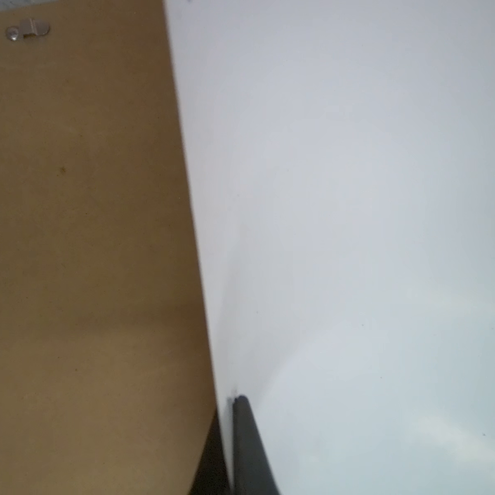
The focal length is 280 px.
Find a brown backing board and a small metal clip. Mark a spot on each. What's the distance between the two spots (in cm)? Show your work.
Brown backing board: at (27, 354), depth ≈ 15.0 cm
Small metal clip: at (32, 28), depth ≈ 15.3 cm
Difference in the image plane ≈ 16.8 cm
Depth difference = 15.3 - 15.0 = 0.3 cm
Total distance = √(difference in the image plane² + depth difference²) = √(16.8² + 0.3²) = 16.8 cm
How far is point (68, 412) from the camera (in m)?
0.15
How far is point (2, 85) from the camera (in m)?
0.15
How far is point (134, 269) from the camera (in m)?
0.15
